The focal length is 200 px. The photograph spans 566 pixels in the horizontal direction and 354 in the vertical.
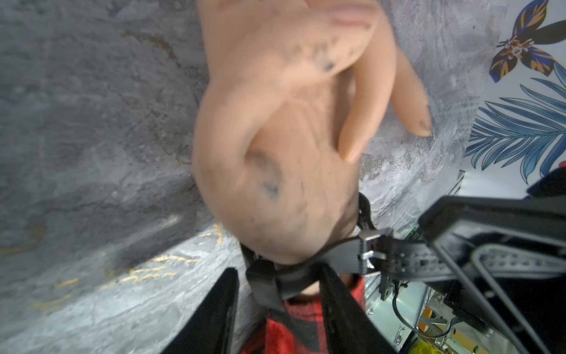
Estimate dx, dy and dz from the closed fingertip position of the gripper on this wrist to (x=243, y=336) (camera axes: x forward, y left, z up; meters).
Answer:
(0.062, 0.028, -0.075)

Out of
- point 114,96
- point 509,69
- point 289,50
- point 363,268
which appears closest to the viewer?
point 289,50

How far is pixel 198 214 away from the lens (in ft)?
0.34

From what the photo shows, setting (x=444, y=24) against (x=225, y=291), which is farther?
(x=444, y=24)

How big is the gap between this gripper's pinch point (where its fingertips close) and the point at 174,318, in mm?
70

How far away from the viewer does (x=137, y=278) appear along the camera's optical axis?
95mm

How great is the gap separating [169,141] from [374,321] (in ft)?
1.45

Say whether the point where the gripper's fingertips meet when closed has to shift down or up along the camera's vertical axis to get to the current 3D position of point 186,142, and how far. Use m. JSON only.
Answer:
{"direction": "up", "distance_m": 0.061}

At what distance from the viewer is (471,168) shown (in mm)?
510

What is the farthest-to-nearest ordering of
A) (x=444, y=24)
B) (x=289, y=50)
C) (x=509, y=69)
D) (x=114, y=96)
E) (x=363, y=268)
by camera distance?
1. (x=509, y=69)
2. (x=444, y=24)
3. (x=363, y=268)
4. (x=114, y=96)
5. (x=289, y=50)

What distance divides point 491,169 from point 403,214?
37.4cm

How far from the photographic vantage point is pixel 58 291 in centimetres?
7.8

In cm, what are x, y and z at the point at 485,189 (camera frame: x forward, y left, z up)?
(50.5, -52.8, -5.4)

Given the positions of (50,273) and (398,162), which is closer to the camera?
(50,273)

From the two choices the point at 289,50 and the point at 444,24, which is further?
the point at 444,24

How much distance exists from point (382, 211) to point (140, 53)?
10.80 inches

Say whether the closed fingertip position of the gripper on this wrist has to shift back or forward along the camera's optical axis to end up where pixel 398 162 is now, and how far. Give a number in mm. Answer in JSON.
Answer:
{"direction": "forward", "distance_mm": 147}

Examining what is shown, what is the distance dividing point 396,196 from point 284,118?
0.26 m

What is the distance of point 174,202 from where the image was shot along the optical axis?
0.10 m

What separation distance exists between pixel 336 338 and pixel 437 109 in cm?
30.7

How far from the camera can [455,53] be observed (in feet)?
0.84

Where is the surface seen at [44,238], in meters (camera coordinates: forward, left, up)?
(0.072, 0.085, -0.024)

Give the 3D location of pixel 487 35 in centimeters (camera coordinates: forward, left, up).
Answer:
(31.9, -33.9, 19.9)

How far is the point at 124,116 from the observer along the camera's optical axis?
7.6cm

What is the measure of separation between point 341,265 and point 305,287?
0.065ft

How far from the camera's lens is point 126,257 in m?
0.09

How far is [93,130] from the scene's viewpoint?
0.07 m
